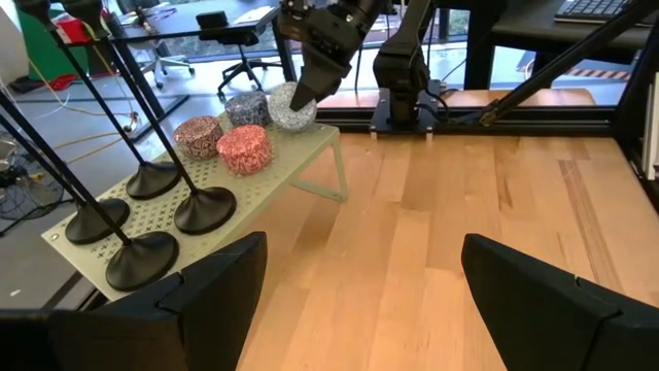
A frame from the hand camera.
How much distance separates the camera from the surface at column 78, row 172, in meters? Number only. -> 2.508
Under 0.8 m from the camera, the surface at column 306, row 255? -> Yes.
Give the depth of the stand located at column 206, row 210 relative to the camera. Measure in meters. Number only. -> 0.353
